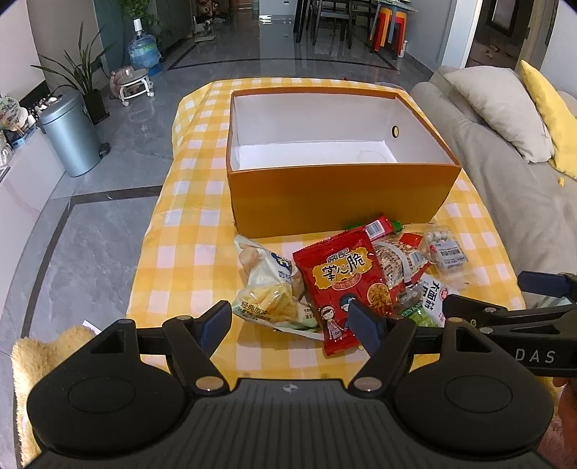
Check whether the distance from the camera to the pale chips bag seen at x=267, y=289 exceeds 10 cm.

yes

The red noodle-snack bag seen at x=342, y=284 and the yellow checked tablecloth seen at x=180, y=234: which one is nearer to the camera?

red noodle-snack bag

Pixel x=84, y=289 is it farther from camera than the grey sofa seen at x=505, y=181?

yes

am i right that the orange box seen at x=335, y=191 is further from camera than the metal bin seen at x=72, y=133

no

